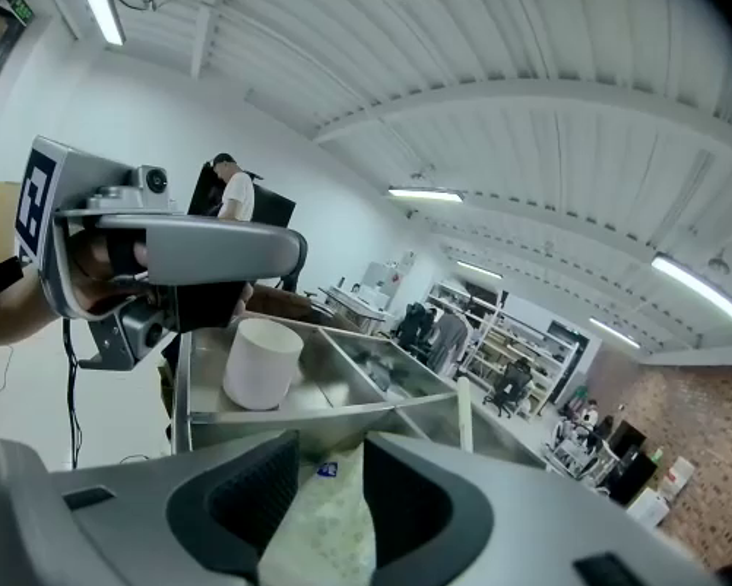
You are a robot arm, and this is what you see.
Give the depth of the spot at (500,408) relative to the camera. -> Roughly 305 centimeters.
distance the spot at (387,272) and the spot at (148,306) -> Roughly 365 centimeters.
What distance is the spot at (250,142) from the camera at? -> Roughly 221 centimeters.
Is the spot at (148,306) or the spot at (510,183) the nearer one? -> The spot at (148,306).
